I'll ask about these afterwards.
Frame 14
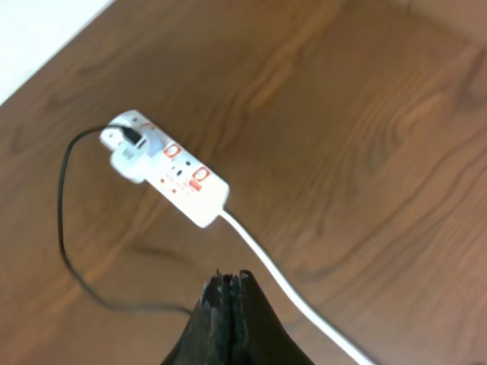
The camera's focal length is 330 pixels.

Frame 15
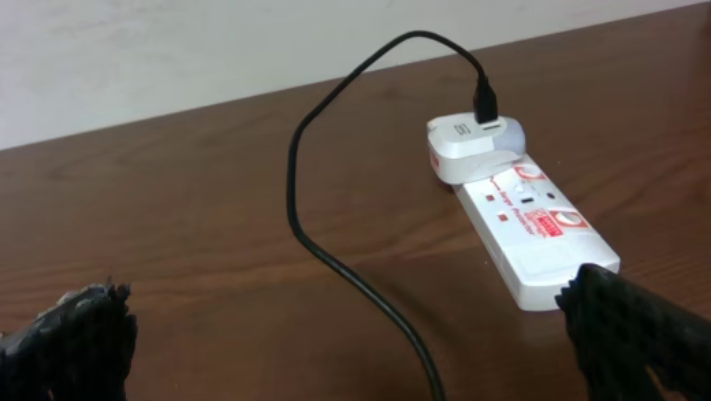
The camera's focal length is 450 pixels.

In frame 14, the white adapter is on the left.
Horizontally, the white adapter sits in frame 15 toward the right.
